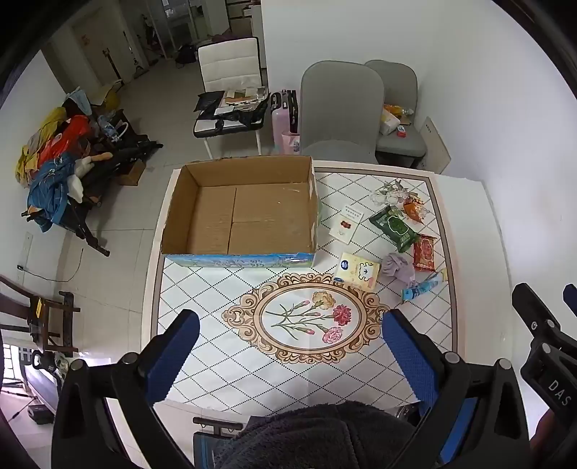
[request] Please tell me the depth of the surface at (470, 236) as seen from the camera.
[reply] 21.5 inches.
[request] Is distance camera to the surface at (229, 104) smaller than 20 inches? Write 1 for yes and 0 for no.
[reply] 0
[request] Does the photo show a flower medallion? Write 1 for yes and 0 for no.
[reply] 1
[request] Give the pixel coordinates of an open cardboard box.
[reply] (240, 209)
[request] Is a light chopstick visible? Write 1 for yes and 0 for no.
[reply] 0
